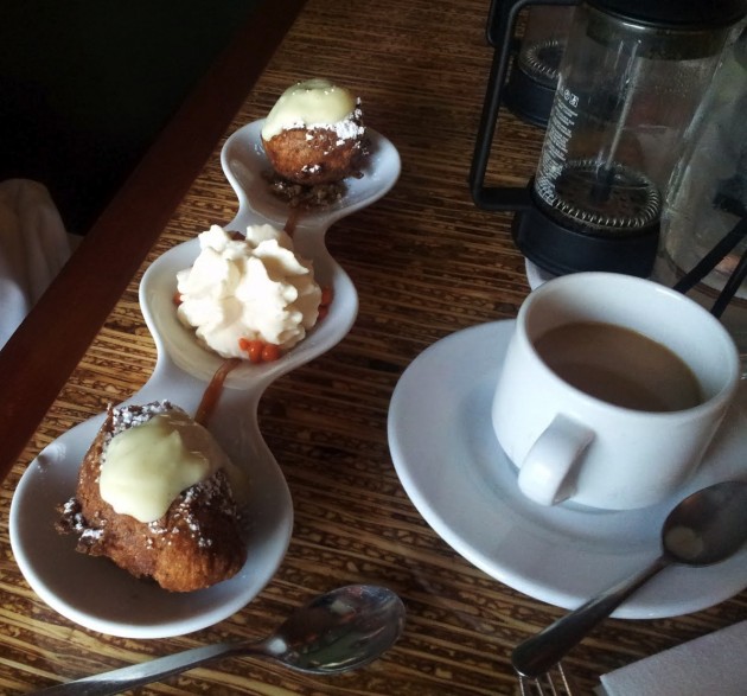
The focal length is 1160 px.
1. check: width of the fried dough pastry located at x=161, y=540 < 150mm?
Yep.
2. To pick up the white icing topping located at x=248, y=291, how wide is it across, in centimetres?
Around 6.4cm across.
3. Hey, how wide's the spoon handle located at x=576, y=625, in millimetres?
Just about 10mm.
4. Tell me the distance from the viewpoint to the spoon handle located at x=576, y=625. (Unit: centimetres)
Somewhere near 41.3cm.
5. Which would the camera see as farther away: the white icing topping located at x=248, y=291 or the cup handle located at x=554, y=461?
Farther: the white icing topping
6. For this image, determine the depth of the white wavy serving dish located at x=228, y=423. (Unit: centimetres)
About 48.3cm from the camera.
